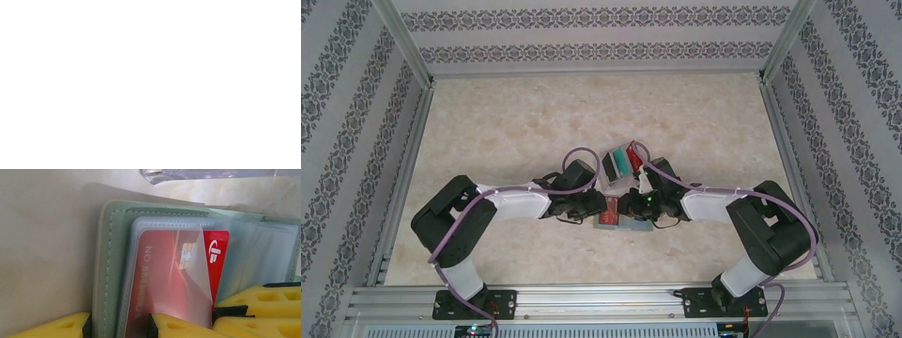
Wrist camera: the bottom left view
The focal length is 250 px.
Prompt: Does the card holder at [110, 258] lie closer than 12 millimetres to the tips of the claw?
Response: No

